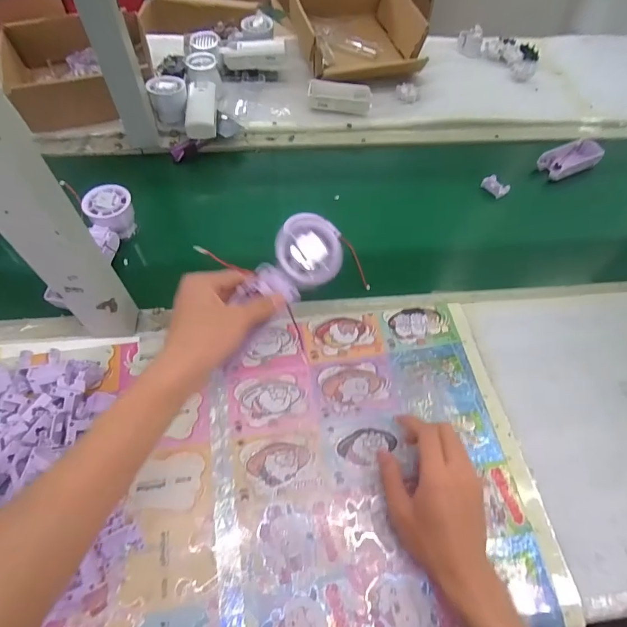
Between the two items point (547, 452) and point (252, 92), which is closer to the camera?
point (547, 452)

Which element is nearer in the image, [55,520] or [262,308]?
[55,520]

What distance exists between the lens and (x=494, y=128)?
2.352ft

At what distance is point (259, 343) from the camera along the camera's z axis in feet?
1.516

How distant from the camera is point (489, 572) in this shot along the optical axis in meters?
0.337

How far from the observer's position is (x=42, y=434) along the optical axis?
37.3 cm

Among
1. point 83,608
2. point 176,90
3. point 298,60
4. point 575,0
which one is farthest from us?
point 575,0

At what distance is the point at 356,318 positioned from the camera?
487 mm

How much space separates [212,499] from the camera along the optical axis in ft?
1.258

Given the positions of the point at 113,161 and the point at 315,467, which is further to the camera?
the point at 113,161

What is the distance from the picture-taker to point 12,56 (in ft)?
2.125

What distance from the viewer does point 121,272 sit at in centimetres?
53.9

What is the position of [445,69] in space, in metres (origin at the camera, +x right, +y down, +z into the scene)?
(0.262, -0.484, 0.805)

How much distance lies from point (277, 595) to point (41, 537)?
0.207 meters

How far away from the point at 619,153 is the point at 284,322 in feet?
2.649

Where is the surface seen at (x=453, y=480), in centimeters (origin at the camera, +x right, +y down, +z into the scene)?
(12.3, 14.6, 35.6)

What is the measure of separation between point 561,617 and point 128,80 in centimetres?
77.1

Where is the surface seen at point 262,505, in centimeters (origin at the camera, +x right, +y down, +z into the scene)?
(-4.8, 18.2, 38.4)

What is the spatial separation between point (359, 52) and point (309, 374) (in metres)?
0.677

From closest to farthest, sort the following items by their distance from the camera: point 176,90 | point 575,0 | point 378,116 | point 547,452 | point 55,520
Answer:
point 55,520 < point 547,452 < point 176,90 < point 378,116 < point 575,0

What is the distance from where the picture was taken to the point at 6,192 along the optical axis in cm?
27.8

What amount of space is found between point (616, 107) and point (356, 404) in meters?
1.025

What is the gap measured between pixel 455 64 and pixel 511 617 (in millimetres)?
890
